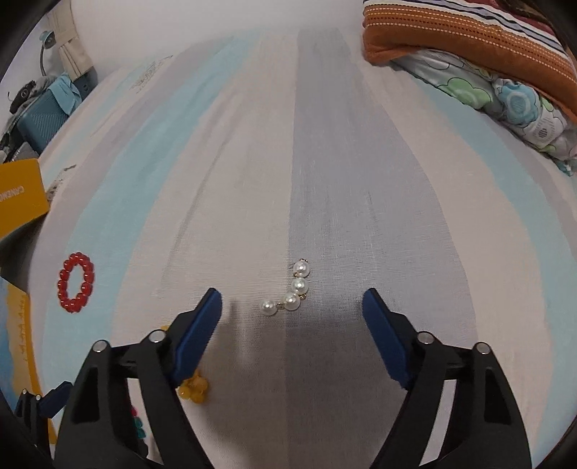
what is distance of the bed @ x=324, y=180 to the camera
Give it in meters. Roughly is fine.
0.21 meters
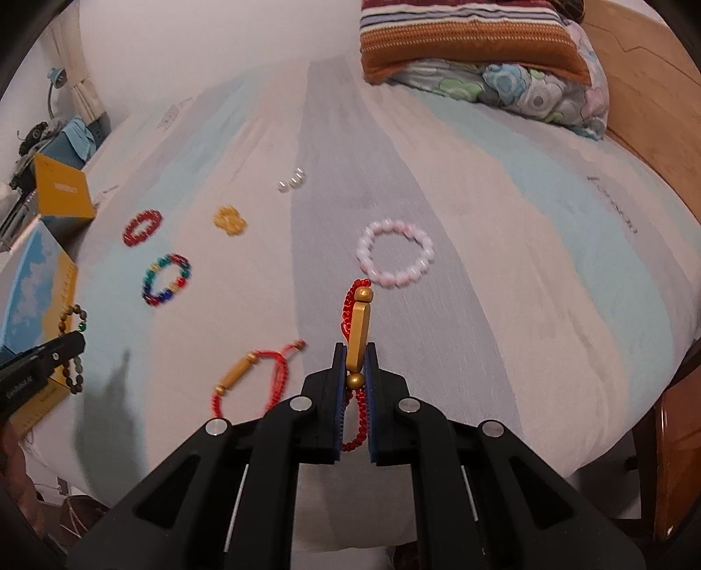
what is distance of the gold tube @ x=359, y=325 to the camera
Give it in meters. Roughly is fine.
0.11 meters
